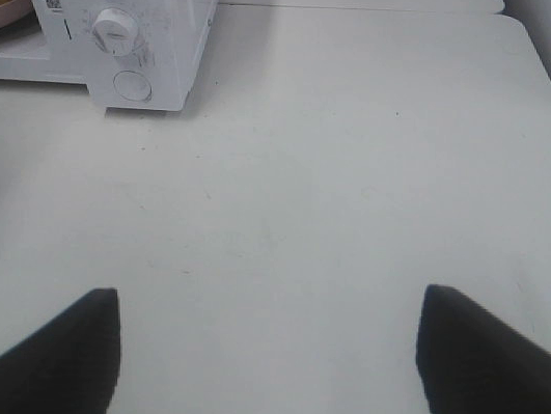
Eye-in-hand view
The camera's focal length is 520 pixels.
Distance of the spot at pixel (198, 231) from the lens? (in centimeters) 44.3 centimeters
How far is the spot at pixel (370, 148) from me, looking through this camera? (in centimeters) 51.2 centimeters
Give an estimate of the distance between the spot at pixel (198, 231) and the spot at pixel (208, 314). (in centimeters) 7.9 centimeters
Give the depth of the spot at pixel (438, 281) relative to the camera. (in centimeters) 41.4 centimeters
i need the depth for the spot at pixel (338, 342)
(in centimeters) 37.9 centimeters
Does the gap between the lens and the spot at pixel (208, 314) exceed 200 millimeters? yes
